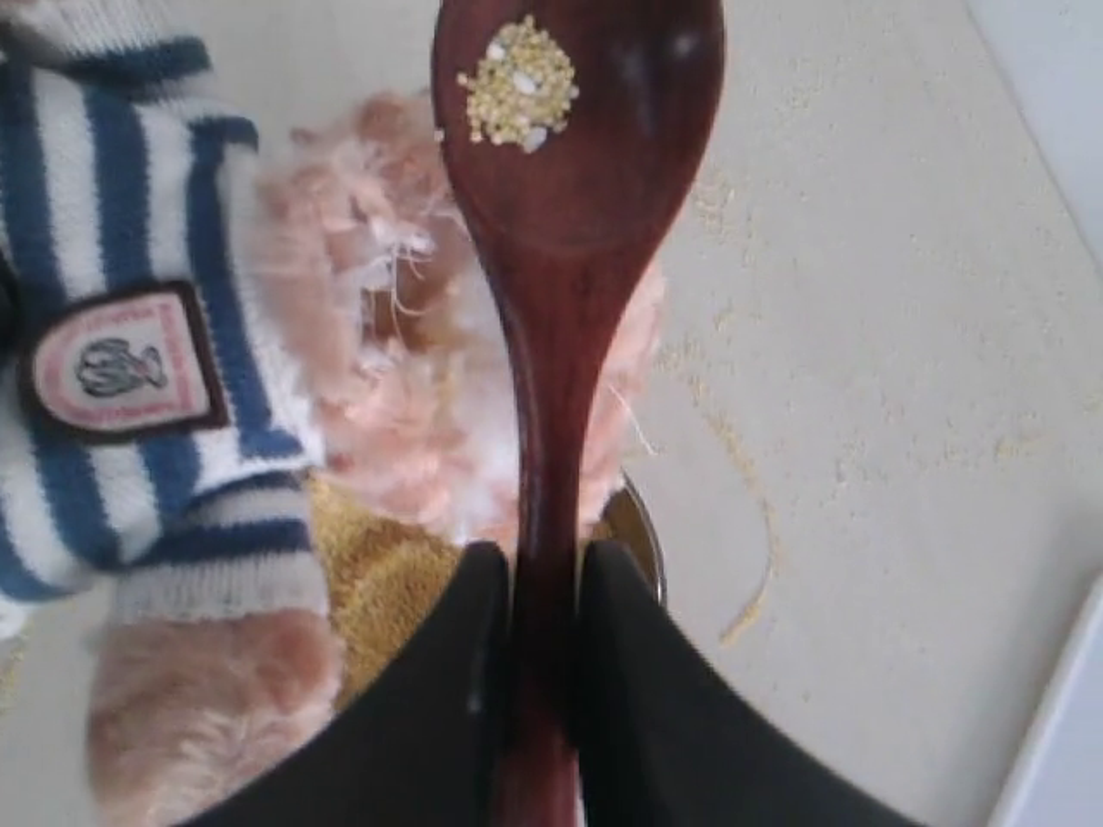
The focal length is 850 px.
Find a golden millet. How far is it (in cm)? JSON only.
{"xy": [523, 90], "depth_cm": 10.4}
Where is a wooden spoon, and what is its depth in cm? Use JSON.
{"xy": [569, 219], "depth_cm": 10.5}
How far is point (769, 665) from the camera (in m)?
0.362
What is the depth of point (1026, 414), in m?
0.435
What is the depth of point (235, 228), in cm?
18.1
